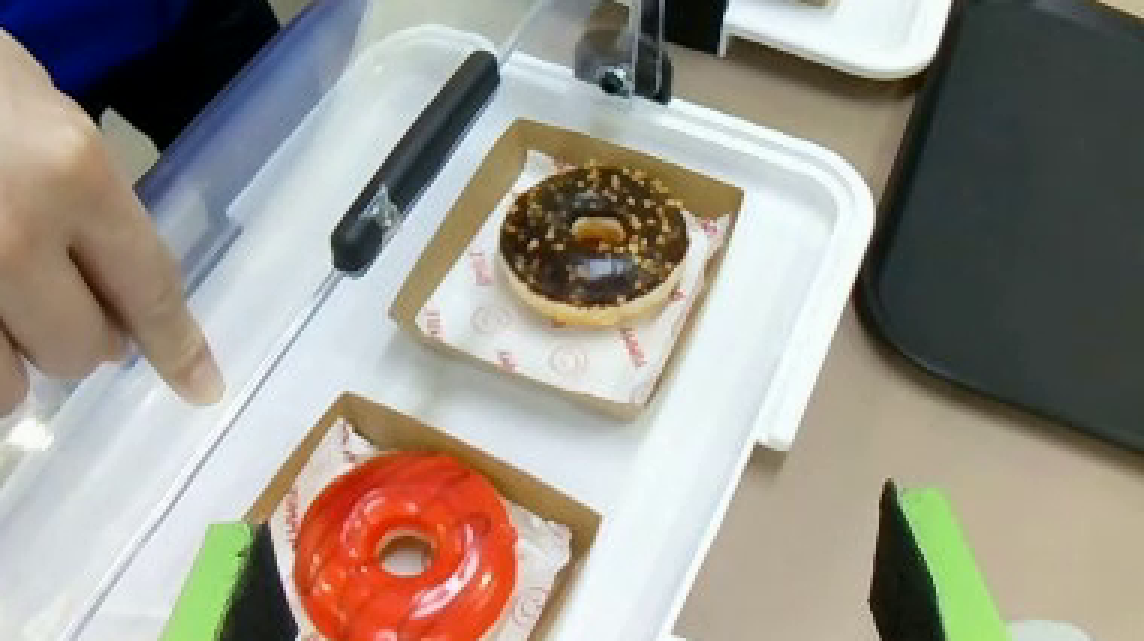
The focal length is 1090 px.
If you crop this photo from the top edge downward, is the chocolate donut seen at (597, 233) the last of the two to be cut away, compared with the red donut seen at (389, 621)?
=> No.
Along the camera's left-right direction, which way would the red donut seen at (389, 621) have to move to get farther from the chocolate donut seen at (597, 233): left or right?
=> Left.
Of left or right, which half of the picture contains the red donut seen at (389, 621)?
=> Left.
